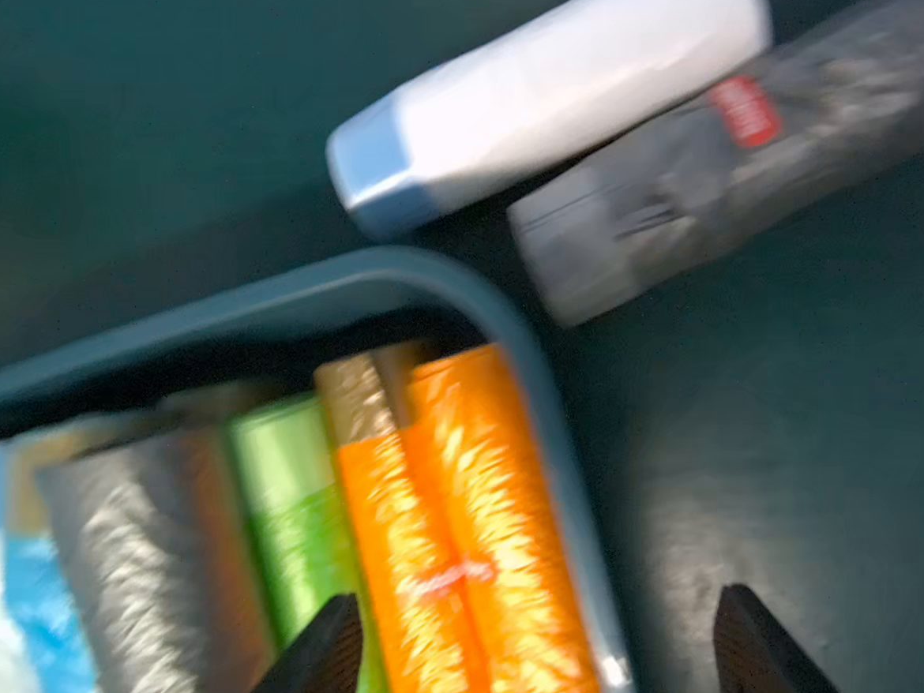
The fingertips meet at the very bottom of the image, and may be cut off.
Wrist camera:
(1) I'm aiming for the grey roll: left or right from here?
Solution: right
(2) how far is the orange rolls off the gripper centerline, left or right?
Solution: left: 1.9 centimeters
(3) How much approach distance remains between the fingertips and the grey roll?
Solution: 10.5 centimeters
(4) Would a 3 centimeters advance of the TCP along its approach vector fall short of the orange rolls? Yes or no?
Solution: yes
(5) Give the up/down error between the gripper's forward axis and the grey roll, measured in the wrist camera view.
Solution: up: 6.7 centimeters
